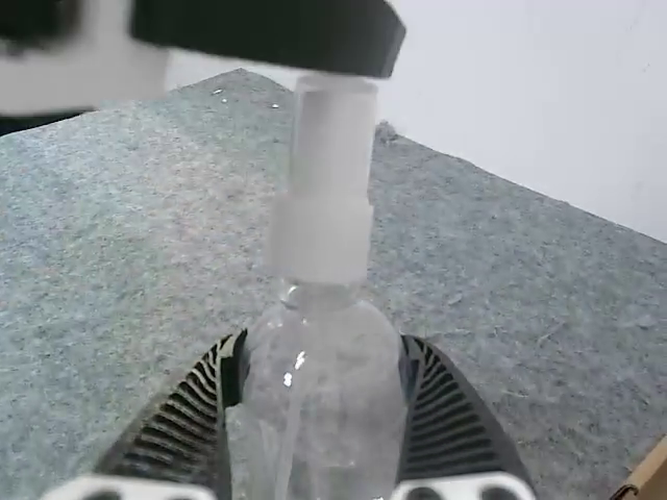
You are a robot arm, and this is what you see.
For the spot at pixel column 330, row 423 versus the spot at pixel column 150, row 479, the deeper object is the spot at pixel column 330, row 423.
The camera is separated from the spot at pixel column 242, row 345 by 121 mm.
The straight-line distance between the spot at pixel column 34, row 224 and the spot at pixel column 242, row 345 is 328 mm.
